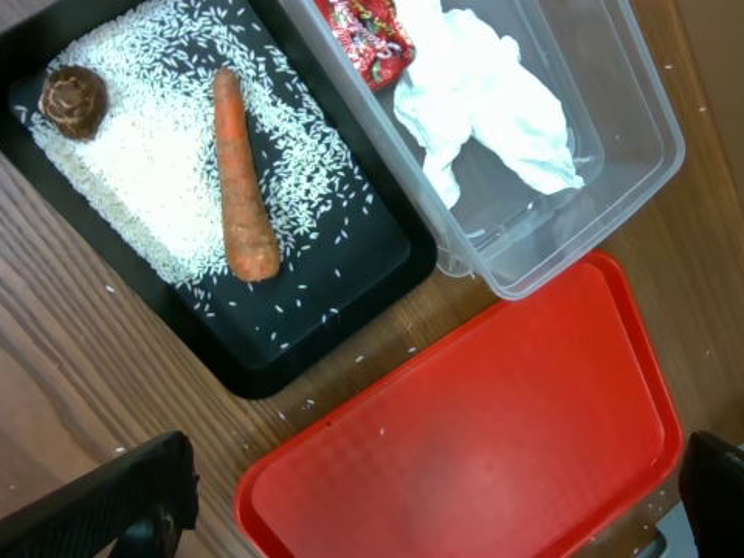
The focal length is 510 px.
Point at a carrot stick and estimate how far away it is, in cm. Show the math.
Location: (251, 258)
Endpoints: (213, 93), (259, 280)
Span in pixels = sqrt((259 - 213)^2 + (280 - 93)^2) = 193 px
Real span ≈ 13.0 cm
Distance from the camera = focal length * real span / span in pixels = 510 * 13.0 / 193 = 34.4 cm
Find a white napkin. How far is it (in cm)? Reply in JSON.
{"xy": [468, 93], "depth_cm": 37.5}
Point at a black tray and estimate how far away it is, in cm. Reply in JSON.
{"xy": [383, 261], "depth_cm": 41.4}
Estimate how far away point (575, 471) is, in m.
0.533
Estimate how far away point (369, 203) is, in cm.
40.1
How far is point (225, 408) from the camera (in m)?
0.396
